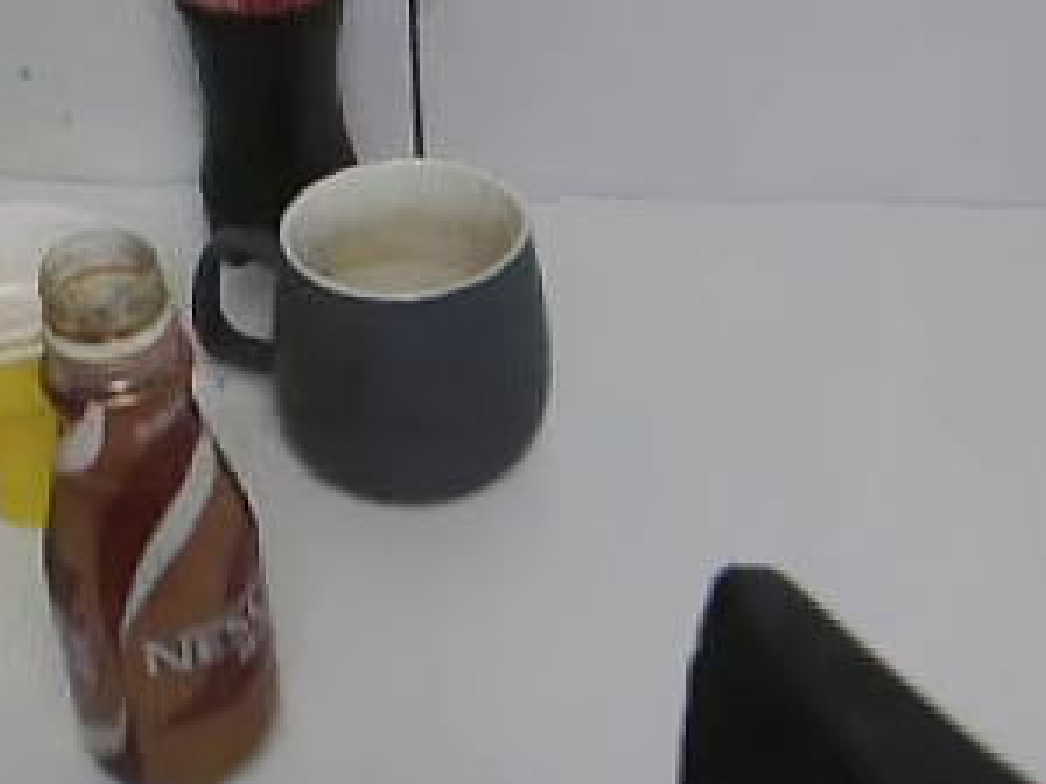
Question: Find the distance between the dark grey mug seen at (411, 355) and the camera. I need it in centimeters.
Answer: approximately 50.5 centimeters

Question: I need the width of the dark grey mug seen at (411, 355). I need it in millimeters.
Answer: approximately 93 millimeters

